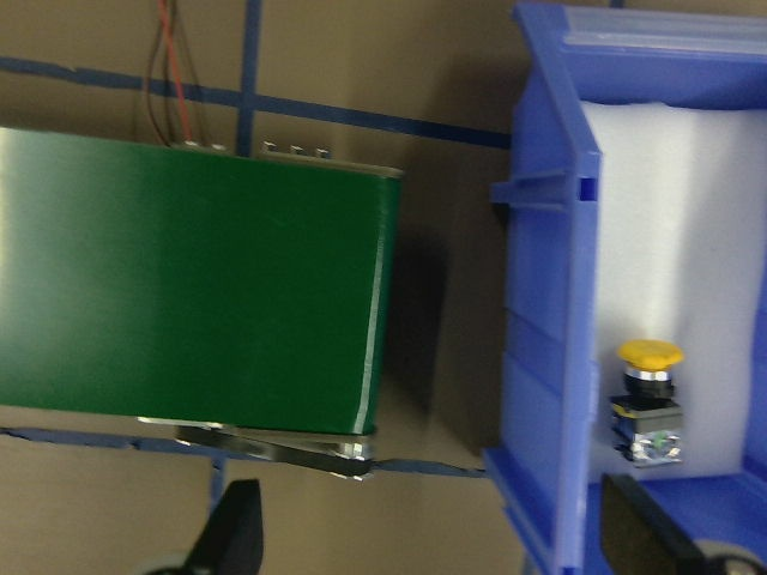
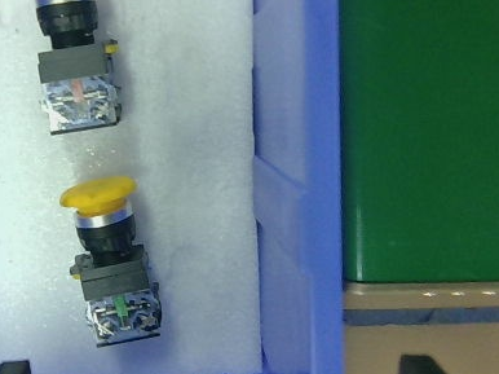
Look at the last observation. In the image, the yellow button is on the left.
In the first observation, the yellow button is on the right.
